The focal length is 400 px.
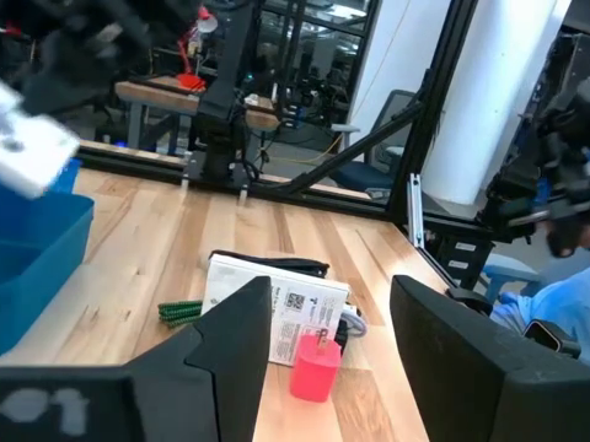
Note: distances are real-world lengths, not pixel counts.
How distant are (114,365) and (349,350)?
21.3 cm

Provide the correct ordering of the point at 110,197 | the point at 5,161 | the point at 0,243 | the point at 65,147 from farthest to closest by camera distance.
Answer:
the point at 110,197
the point at 0,243
the point at 65,147
the point at 5,161

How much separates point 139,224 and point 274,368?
311 millimetres

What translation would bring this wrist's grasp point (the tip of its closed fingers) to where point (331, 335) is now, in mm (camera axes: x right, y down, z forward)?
(20, 78, 228)

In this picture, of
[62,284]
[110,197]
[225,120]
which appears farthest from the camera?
[225,120]

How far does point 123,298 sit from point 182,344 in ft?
1.175

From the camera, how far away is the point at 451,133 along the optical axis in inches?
179.06

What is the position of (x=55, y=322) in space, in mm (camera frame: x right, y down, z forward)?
(-204, 87, 339)

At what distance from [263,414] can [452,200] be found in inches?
196.51

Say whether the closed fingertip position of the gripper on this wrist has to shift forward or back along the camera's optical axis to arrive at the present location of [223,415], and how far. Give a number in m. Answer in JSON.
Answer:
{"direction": "back", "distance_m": 0.049}

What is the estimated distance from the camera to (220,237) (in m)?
0.573

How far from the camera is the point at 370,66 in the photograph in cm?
446.4

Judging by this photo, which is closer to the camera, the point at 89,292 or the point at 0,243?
the point at 89,292

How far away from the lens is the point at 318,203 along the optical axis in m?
0.789

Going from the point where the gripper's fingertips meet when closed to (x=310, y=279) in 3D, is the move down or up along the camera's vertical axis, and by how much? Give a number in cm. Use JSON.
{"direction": "down", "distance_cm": 2.9}

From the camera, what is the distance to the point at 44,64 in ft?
1.156

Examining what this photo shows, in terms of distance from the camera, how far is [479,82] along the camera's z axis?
14.140 feet

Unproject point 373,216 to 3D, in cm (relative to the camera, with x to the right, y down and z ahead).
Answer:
(16.0, -0.9, 81.5)

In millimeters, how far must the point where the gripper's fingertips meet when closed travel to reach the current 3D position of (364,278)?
455

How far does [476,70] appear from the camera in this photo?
13.994 ft

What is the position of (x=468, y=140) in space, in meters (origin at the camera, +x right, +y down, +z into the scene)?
(2.012, -0.929, 4.571)

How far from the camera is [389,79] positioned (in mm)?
4526

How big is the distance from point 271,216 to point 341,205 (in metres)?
0.173

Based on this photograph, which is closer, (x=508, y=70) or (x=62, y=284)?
(x=62, y=284)

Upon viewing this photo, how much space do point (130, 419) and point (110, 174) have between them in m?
0.751

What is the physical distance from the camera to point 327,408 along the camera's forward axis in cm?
31.9

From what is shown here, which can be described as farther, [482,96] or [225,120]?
[482,96]
